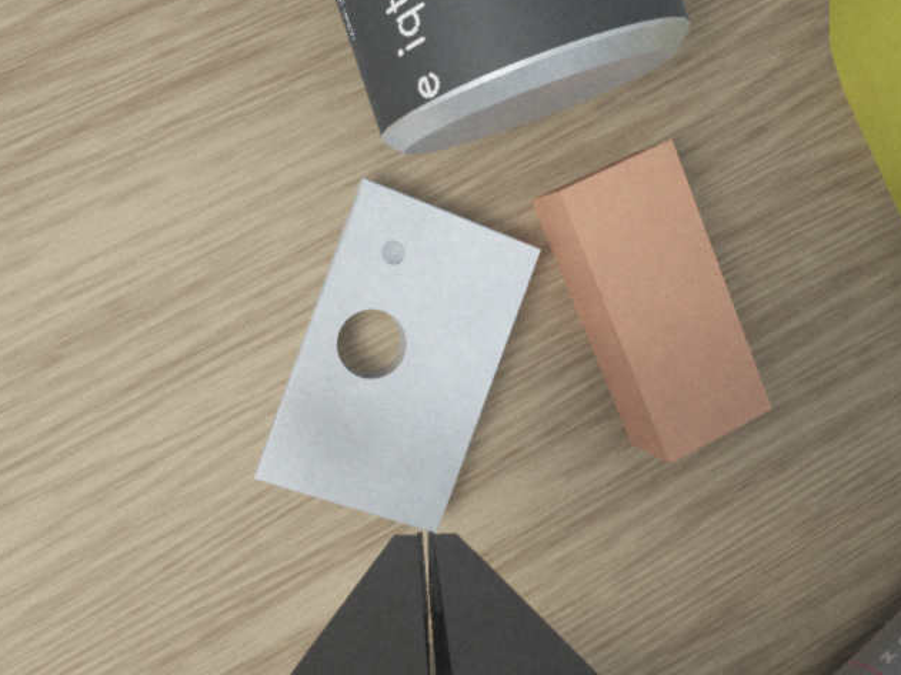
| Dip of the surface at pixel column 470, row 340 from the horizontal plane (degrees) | 0 degrees |
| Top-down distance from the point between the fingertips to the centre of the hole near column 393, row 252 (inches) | 2.5 inches |
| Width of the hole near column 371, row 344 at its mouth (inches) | 0.8 inches |
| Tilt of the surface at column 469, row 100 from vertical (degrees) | 32 degrees |
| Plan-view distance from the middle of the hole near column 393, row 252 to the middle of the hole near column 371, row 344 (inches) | 1.0 inches |
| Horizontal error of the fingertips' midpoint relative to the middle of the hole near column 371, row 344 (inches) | 1.5 inches |
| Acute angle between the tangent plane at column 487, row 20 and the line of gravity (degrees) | 61 degrees |
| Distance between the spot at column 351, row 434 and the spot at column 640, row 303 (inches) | 3.5 inches |
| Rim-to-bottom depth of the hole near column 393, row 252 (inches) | 0.2 inches |
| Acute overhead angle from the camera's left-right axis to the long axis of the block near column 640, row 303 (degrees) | 66 degrees |
